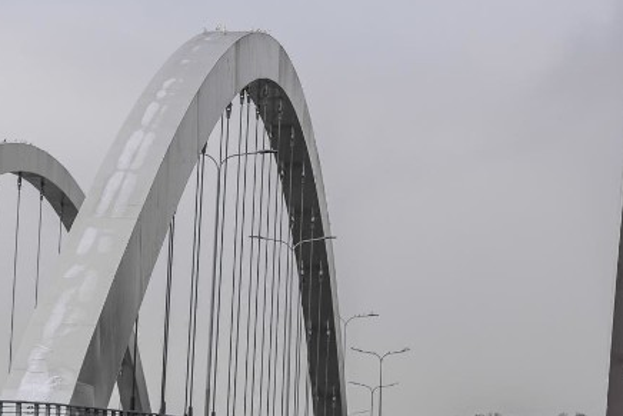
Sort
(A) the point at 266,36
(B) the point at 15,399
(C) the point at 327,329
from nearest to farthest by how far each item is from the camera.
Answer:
(B) the point at 15,399 < (A) the point at 266,36 < (C) the point at 327,329

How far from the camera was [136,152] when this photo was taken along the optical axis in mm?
40825

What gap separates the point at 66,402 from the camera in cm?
3602

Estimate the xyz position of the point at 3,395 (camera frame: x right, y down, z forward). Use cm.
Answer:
(-684, 417, 3612)

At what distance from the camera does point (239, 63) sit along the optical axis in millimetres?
47402

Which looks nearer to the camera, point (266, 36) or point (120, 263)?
point (120, 263)

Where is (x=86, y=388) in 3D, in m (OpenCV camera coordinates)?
(-5.20, 4.17, 37.45)

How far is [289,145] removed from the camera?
6003 centimetres

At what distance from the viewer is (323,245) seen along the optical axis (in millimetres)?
67591

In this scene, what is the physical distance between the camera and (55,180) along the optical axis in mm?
59313

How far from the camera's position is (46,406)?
35.7m

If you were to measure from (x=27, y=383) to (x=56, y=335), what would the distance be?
56.4 inches

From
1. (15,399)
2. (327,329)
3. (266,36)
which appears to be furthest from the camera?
(327,329)

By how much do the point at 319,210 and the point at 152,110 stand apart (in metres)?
24.6

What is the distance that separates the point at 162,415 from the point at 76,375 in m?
10.0

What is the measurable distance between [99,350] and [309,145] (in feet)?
79.8

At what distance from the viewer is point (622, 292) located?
36.3 m

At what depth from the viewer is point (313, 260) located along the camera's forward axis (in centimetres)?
6922

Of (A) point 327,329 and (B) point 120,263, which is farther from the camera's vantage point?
(A) point 327,329

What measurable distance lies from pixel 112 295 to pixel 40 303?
5.73 feet

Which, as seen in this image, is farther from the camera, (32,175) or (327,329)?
(327,329)

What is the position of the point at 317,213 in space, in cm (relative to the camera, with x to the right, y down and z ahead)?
(27, 24, 6645)

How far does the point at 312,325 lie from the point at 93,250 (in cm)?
3380
